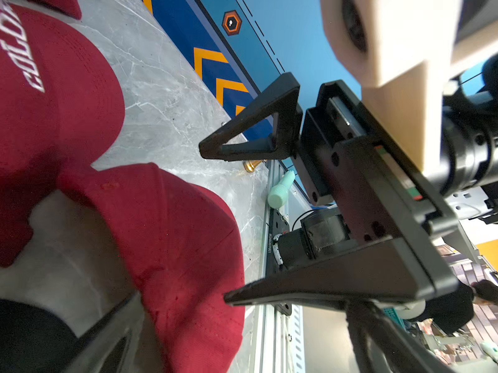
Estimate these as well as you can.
I need to point straight at the red COLORADO cap @ column 41, row 110. How much left/right, how much up/down (centimetres)?
14.1 to the left, 6.5 up
How far must I push the gripper forward so the fingertips line up with the red COLORADO cap @ column 41, row 110 (centimetres)? Digits only.
8.6
The teal handle @ column 279, row 191 sits on which side of the fingers, left or right?
right
